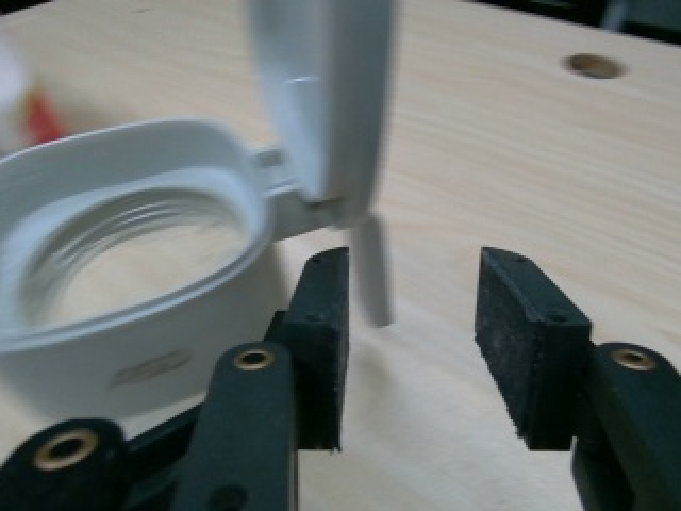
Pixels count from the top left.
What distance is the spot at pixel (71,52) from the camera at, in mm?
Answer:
440
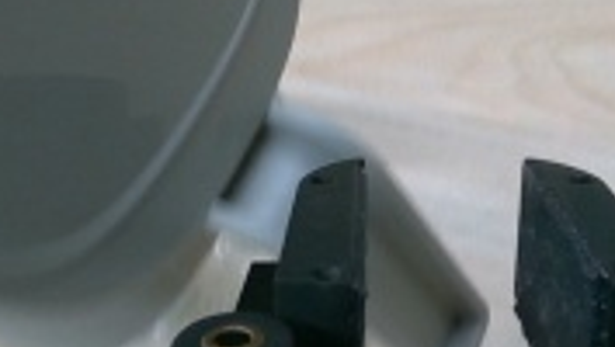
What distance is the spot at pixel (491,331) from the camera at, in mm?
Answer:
179
